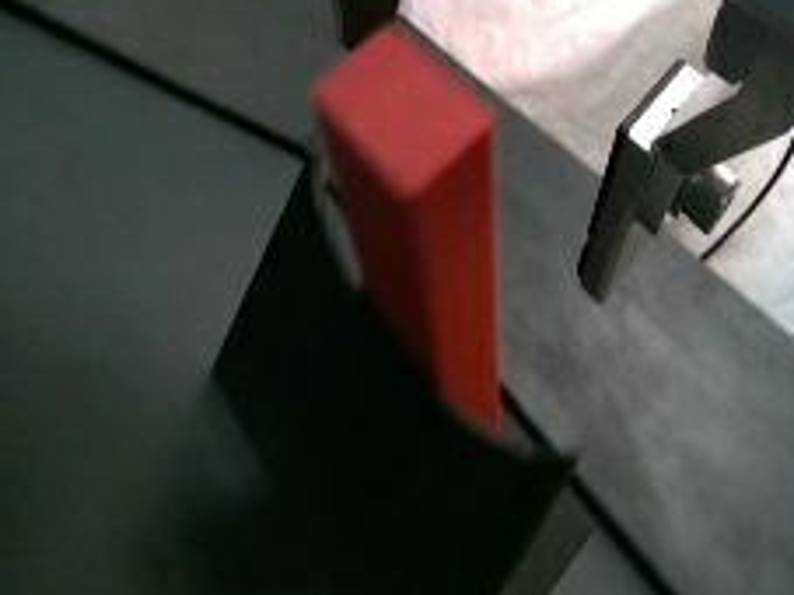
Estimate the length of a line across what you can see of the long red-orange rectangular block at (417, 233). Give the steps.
True size ≈ 3.9 cm
Edge pixels: (358, 250), (493, 213)
Size in pixels = √((493 − 358)² + (250 − 213)²) = 140 px
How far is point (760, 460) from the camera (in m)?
0.36
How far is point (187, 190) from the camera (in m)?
0.31
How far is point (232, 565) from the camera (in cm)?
14.9
